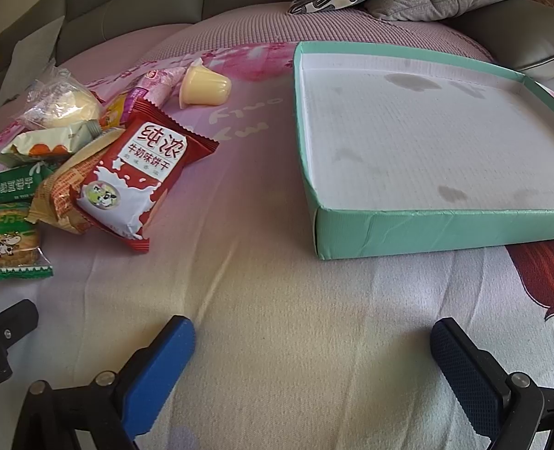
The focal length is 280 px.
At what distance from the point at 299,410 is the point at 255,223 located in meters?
0.088

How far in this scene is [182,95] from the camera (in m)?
0.217

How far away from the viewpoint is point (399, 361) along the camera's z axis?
8.9cm

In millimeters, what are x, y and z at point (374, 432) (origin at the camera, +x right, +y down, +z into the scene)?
(32, 72, 74)

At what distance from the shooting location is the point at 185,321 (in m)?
0.100

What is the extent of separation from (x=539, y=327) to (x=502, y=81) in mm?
294

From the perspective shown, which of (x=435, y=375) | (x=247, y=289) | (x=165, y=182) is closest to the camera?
(x=435, y=375)

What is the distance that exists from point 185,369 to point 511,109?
350 mm

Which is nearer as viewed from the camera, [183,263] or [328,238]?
[328,238]

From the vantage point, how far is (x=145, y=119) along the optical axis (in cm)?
14.9

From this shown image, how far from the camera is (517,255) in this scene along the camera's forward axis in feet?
0.346

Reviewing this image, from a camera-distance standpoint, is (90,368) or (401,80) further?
(401,80)

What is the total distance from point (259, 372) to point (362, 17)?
22.27 inches

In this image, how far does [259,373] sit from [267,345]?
12 mm

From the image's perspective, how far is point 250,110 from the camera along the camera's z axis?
0.705 feet

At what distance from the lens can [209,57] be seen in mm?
329

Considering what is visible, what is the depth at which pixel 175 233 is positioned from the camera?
5.61 inches

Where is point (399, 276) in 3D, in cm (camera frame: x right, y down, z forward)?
(5.2, 2.2, 11.2)

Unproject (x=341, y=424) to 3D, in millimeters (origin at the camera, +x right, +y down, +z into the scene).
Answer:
(20, 69, 78)

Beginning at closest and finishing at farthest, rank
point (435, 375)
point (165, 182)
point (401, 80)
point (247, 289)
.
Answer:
point (435, 375) < point (247, 289) < point (165, 182) < point (401, 80)

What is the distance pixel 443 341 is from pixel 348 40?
433mm

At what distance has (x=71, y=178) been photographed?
0.132m

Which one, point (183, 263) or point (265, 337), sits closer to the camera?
point (265, 337)
